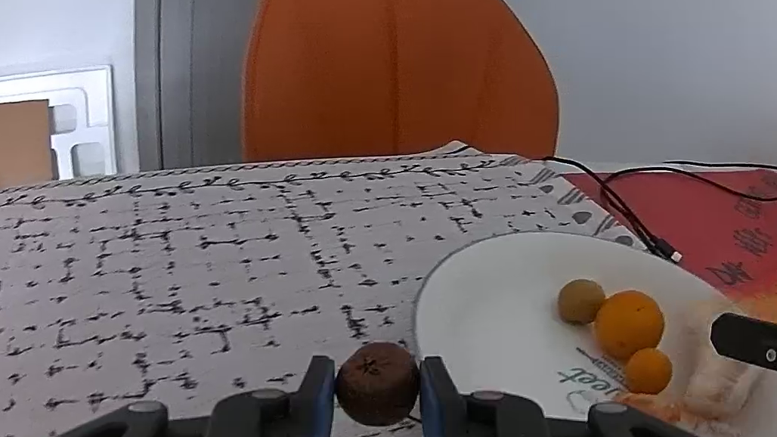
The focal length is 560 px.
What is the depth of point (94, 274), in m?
0.30
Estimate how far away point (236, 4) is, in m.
1.46
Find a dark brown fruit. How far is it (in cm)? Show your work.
Pixel: (379, 378)
Edges: (376, 342), (376, 426)
Size in the image = 426 - 342 = 84 px
Actual size ≈ 2.1 cm
Depth = focal length × actual size / size in the image = 560 × 2.1 / 84 = 14.0 cm
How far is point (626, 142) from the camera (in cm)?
103.3
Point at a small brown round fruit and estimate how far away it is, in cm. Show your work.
Pixel: (580, 299)
Edges: (569, 322), (589, 280)
Size in the image = √((589 - 569)² + (322 - 280)²) = 47 px
Actual size ≈ 2.6 cm
Depth = focal length × actual size / size in the image = 560 × 2.6 / 47 = 31.0 cm
